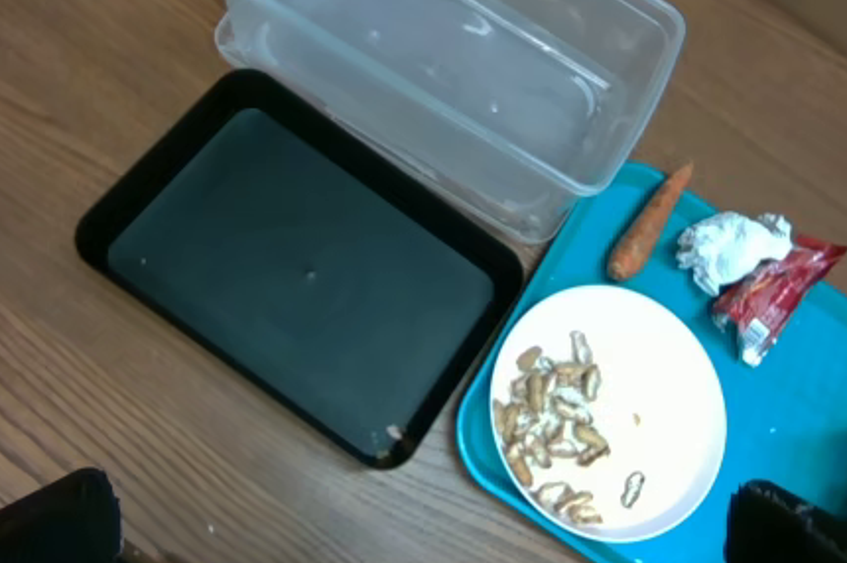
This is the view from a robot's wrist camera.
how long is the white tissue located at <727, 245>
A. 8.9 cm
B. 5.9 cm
A. 8.9 cm

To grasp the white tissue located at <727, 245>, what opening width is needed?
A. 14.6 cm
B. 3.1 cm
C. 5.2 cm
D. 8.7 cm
C. 5.2 cm

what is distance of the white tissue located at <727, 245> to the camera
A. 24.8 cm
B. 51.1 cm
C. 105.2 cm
B. 51.1 cm

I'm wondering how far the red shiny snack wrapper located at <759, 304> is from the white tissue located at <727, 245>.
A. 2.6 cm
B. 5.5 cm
B. 5.5 cm

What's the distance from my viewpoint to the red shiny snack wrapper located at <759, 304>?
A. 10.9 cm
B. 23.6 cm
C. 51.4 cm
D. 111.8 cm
C. 51.4 cm

